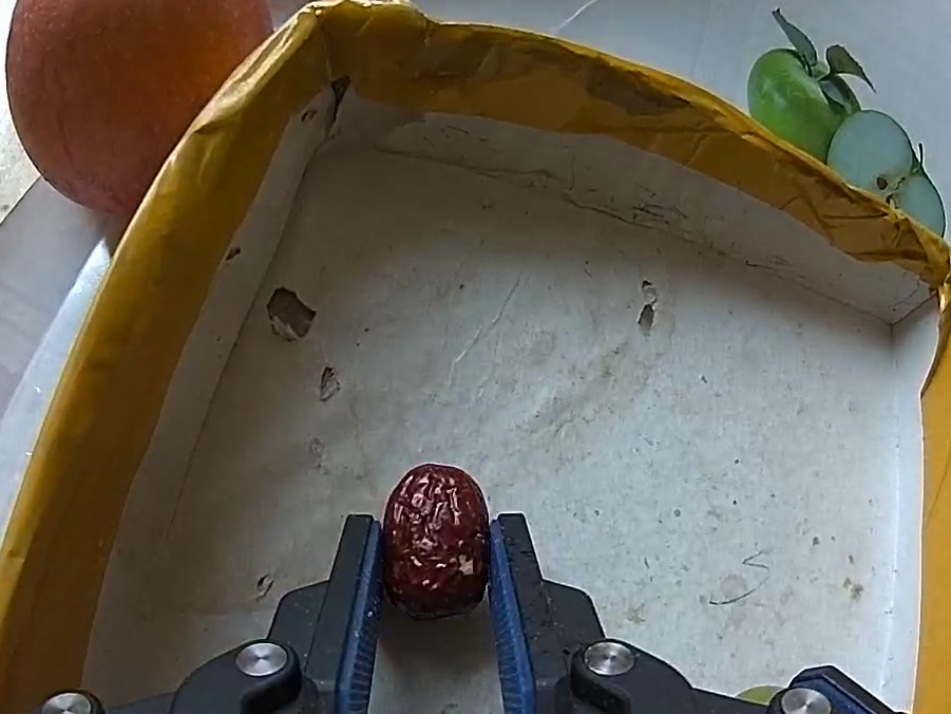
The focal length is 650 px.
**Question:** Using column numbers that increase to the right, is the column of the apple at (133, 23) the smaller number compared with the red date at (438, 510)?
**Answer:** Yes

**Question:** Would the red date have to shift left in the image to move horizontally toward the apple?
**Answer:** Yes

